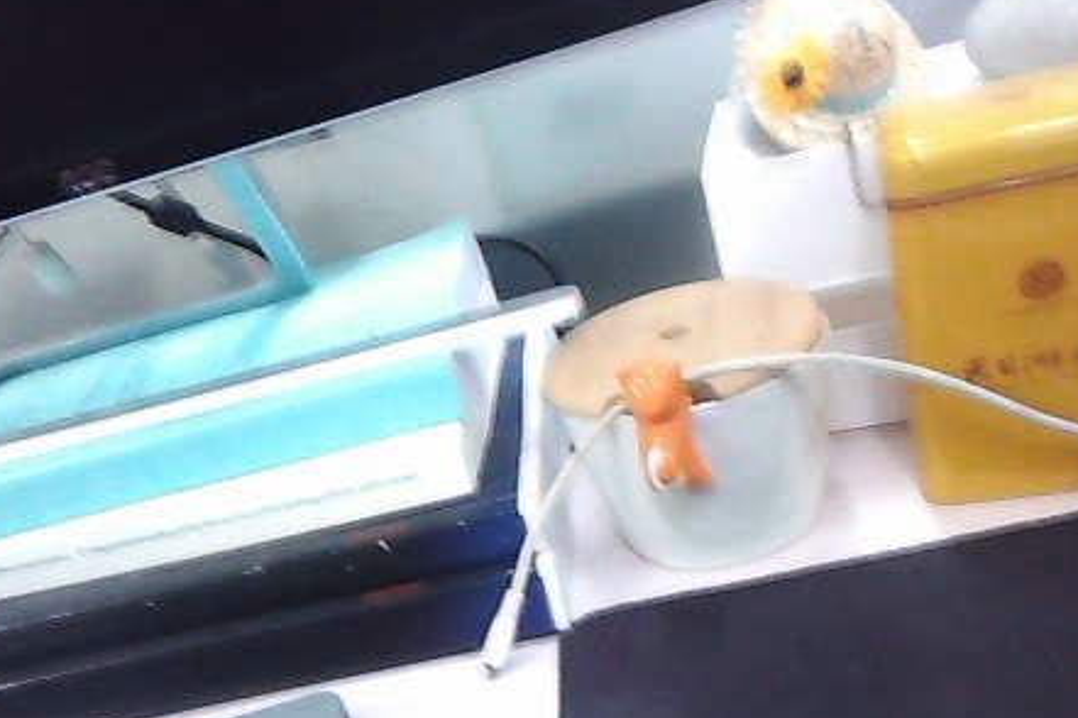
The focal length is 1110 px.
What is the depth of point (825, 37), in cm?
41.4
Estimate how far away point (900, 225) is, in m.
0.366
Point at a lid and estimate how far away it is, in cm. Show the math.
Pixel: (697, 323)
Edges: (545, 377), (812, 296)
Apparent span = sqrt((812 - 545)^2 + (377 - 296)^2) = 279 px
Real span: about 10.2 cm
Distance = focal length * real span / apparent span = 1110 * 10.2 / 279 = 40.6 cm
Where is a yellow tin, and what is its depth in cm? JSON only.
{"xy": [1027, 184], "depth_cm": 34.7}
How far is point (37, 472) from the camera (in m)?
0.437
